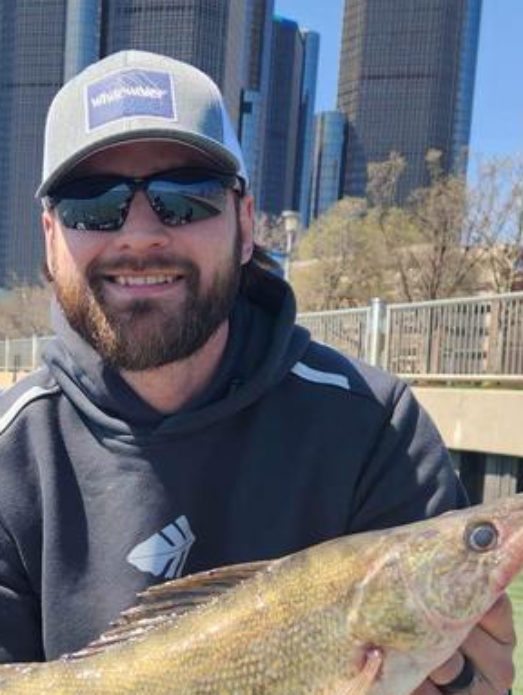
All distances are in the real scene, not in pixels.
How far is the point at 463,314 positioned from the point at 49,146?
17.0 m

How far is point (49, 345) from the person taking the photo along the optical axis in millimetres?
2484

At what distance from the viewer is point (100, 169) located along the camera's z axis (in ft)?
7.97

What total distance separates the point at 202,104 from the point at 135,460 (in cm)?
91

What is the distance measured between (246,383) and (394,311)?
59.6 feet

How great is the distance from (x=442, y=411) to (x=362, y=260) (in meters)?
28.6

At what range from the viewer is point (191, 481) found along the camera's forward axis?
2.22m

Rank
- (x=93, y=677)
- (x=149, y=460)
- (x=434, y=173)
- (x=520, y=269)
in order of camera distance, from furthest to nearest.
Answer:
(x=434, y=173), (x=520, y=269), (x=149, y=460), (x=93, y=677)

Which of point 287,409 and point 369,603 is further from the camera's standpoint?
point 287,409

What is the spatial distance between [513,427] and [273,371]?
15.5 metres

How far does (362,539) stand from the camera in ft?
6.41

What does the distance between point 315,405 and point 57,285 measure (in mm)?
732

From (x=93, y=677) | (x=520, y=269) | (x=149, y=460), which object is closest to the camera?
(x=93, y=677)

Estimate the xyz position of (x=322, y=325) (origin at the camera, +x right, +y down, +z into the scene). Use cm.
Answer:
(137, -46, 2236)

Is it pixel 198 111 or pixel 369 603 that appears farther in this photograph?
pixel 198 111

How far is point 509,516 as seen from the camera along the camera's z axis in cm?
195

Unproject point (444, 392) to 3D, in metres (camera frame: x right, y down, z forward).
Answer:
(3.45, 0.91, 18.61)

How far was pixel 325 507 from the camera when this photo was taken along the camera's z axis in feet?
7.40

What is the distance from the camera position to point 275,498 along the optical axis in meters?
2.22

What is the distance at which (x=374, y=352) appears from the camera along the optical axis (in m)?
20.4

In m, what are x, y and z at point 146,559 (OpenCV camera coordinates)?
(-0.27, 0.49, 2.14)

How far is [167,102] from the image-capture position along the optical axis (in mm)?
2386

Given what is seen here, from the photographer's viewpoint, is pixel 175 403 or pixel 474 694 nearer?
pixel 474 694
